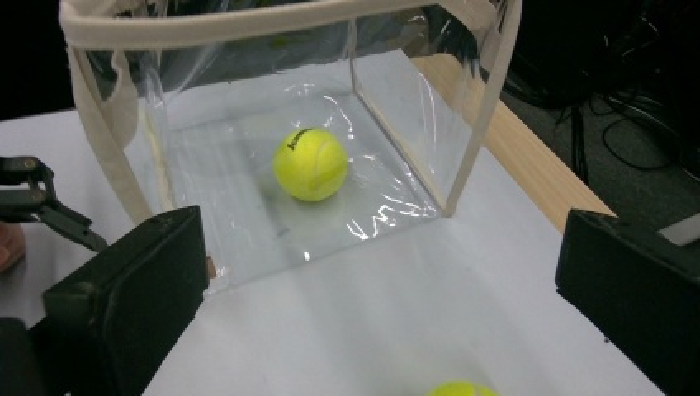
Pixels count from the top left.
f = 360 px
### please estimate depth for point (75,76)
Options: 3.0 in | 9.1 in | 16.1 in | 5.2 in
5.2 in

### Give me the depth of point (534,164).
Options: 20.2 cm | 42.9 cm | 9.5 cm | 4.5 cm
42.9 cm

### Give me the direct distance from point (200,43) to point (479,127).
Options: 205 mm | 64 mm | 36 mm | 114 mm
205 mm

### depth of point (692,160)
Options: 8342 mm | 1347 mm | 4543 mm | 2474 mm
1347 mm

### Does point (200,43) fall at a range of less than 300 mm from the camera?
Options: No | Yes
Yes

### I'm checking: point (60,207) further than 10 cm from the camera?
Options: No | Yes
Yes

